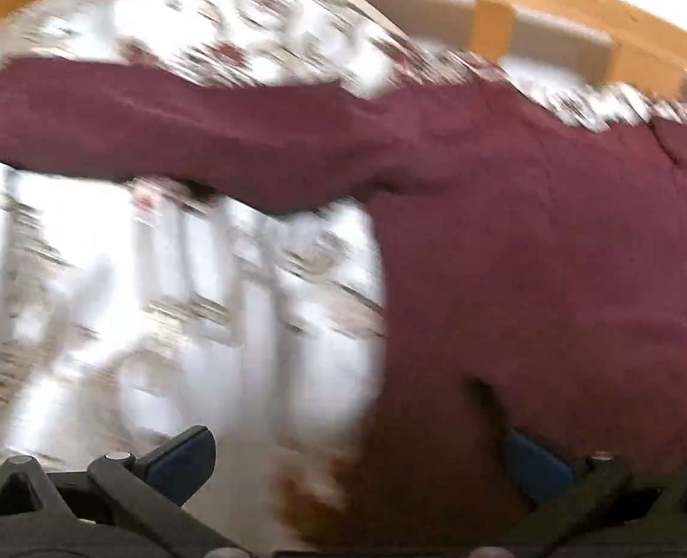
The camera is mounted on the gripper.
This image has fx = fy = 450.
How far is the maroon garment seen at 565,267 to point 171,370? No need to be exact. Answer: I get 0.25m.
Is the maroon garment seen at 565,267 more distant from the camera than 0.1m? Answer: yes
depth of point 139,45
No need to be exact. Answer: Around 0.34m.
